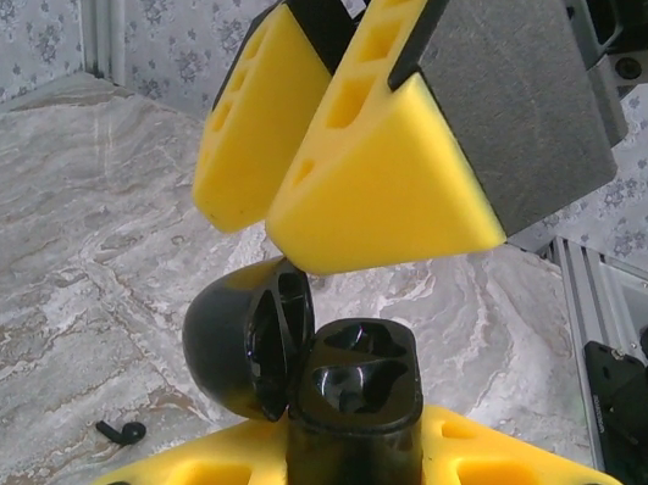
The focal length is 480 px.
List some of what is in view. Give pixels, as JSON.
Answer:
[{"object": "black charging case", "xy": [354, 414]}]

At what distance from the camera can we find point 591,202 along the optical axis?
25.99 inches

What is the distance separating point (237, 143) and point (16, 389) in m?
0.303

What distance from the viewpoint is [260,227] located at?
20.99 inches

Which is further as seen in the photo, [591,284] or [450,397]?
[591,284]

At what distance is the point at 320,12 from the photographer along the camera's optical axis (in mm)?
140

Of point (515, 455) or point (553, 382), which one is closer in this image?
point (515, 455)

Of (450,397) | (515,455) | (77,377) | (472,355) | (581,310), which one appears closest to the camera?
(515,455)

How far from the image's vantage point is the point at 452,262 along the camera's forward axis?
57.8 centimetres

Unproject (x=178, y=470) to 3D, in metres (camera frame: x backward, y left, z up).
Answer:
(-0.066, 0.020, -0.032)

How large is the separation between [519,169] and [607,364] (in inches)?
20.55

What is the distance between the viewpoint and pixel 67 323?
1.253 ft

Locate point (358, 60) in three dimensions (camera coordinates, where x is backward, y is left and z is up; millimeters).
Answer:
(-86, -6, 32)

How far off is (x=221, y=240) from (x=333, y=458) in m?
0.452

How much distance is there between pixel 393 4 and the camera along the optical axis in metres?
0.086

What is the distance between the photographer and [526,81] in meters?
0.074

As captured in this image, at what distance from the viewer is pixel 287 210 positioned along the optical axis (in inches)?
3.32

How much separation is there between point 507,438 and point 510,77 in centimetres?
5.6
